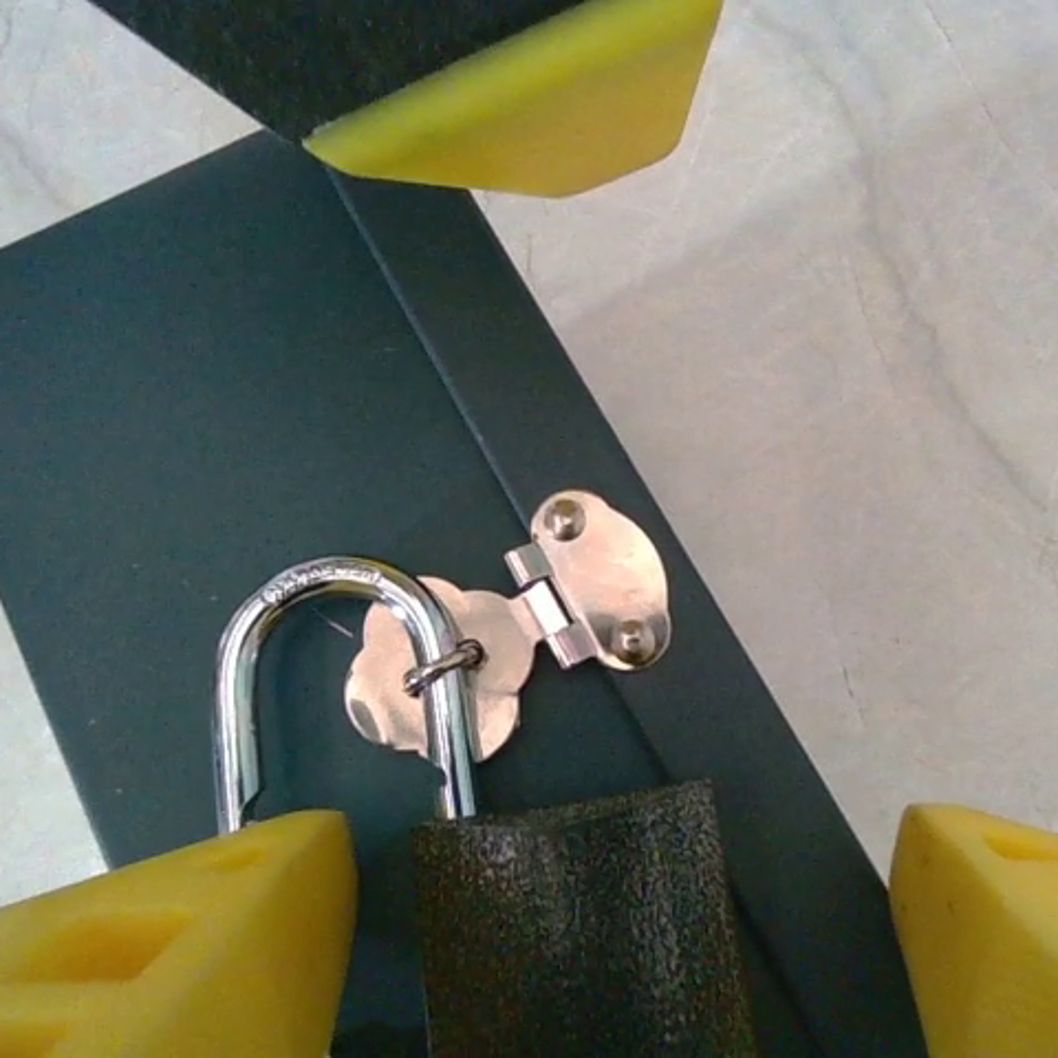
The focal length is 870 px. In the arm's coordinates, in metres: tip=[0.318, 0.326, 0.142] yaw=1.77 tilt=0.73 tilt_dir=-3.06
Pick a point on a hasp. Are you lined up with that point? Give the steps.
Hasp: at (578, 598)
Going straight down, the gripper lands at: (623, 858)
Offset right in the image ≈ -0.005 m
Offset up in the image ≈ 0.029 m
Image right, in the arm's axes = (cos(yaw), sin(yaw)) = (cos(1.77), sin(1.77)) = (-0.198, 0.980)
Image up, in the arm's axes = (-sin(yaw), cos(yaw)) = (-0.980, -0.198)
Move = offset right * image right + offset up * image up = -0.005 * (-0.198, 0.980) + 0.029 * (-0.980, -0.198) = (-0.027, -0.011) m
New position = tip + move = (0.318, 0.326) + (-0.027, -0.011) = (0.291, 0.315) m
Length of the move = sqrt((-0.027)^2 + (-0.011)^2) = 0.029 m
Lined up (within 0.02 m)? 0.029 >= 0.02, so no
